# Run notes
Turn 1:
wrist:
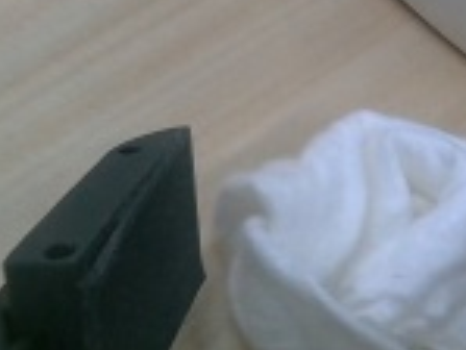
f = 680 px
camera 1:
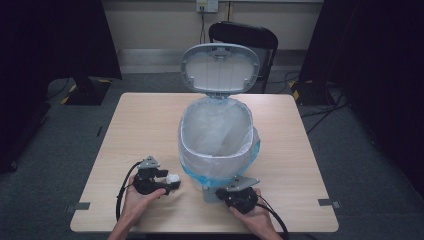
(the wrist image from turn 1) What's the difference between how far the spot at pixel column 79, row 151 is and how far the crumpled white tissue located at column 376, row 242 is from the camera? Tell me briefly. 4.2cm behind.
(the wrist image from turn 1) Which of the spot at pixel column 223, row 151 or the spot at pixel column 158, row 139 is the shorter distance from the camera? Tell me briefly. Looks like the spot at pixel column 158, row 139.
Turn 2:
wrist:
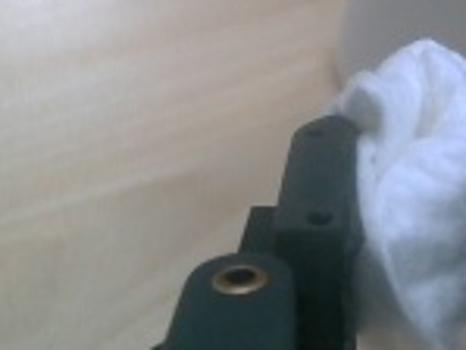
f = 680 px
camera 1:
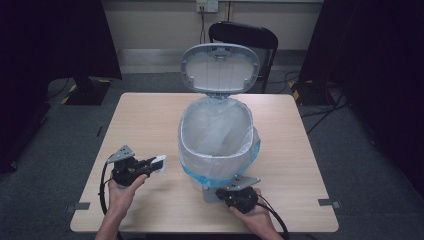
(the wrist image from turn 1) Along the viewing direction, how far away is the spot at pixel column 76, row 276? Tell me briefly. Approximately 6.9cm.
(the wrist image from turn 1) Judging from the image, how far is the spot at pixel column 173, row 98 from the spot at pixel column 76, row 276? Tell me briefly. approx 7.9cm
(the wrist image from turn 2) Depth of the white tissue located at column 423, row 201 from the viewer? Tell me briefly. Estimated at 9.0cm.
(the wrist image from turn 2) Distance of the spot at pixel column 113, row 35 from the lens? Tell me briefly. It's 27.7cm away.
